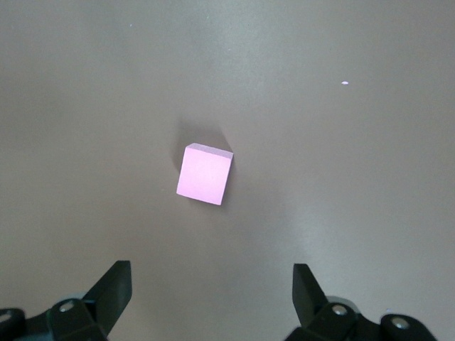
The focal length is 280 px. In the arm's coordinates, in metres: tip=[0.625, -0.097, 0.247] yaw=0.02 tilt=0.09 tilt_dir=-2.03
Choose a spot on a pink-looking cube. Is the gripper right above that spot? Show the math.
Pink-looking cube: at (206, 165)
Going straight down, the gripper lands at: (229, 187)
Offset right in the picture: about -0.026 m
Offset up in the picture: about 0.042 m
Picture right, in the arm's axes = (cos(yaw), sin(yaw)) = (cos(0.02), sin(0.02)) = (1.000, 0.020)
Picture up, in the arm's axes = (-sin(yaw), cos(yaw)) = (-0.020, 1.000)
Move = offset right * picture right + offset up * picture up = -0.026 * (1.000, 0.020) + 0.042 * (-0.020, 1.000) = (-0.027, 0.041) m
Goal = tip + move = (0.625, -0.097) + (-0.027, 0.041) = (0.598, -0.056) m
Distance to move = sqrt((-0.027)^2 + 0.041^2) = 0.049 m
Lined up (within 0.02 m)? 0.049 >= 0.02, so no
